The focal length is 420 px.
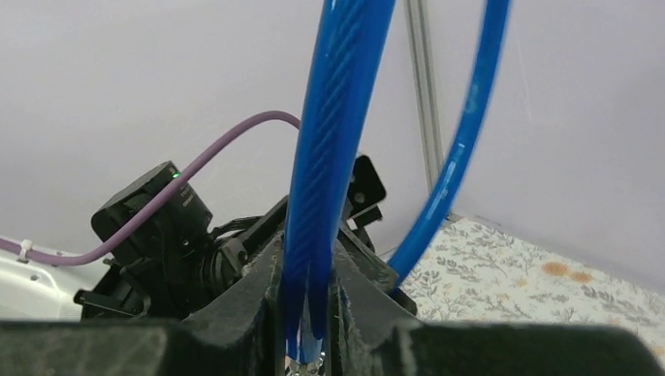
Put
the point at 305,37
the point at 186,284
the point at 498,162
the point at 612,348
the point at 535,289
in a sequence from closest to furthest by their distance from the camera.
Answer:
the point at 612,348 < the point at 186,284 < the point at 535,289 < the point at 305,37 < the point at 498,162

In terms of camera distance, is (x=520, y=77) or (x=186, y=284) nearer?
(x=186, y=284)

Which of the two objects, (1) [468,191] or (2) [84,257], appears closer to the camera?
(2) [84,257]

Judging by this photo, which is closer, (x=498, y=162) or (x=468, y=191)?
(x=498, y=162)

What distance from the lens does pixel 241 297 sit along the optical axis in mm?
90

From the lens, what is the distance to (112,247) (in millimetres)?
280

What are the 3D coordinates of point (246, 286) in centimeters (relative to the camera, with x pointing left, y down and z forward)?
(2.0, 2.3, 9.7)

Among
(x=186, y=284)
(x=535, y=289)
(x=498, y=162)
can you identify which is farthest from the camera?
(x=498, y=162)

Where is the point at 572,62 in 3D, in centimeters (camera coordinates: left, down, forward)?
(-34.2, -17.9, 62.0)

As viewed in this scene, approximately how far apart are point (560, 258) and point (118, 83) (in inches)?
30.68

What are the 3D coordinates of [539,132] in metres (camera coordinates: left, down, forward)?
(-0.337, -0.091, 0.706)

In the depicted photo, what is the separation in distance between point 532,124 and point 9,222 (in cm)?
83.4

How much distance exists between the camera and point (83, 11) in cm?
57.3

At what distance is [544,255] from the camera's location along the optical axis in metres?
0.757

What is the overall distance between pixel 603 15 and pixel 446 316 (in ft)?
1.538

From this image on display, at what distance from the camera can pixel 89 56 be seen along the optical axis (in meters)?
0.589

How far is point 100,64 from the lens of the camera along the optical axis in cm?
59.8

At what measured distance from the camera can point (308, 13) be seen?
0.734 metres

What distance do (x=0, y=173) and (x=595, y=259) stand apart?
92.6cm

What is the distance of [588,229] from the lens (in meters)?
0.696

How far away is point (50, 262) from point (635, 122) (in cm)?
69.1

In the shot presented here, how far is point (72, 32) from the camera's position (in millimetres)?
572
